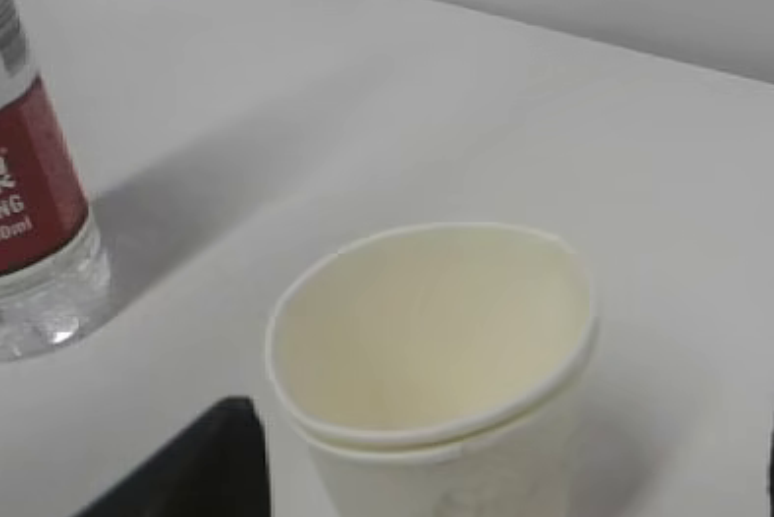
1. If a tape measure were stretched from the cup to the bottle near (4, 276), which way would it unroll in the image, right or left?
Left.
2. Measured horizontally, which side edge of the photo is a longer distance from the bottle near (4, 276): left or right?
Right.
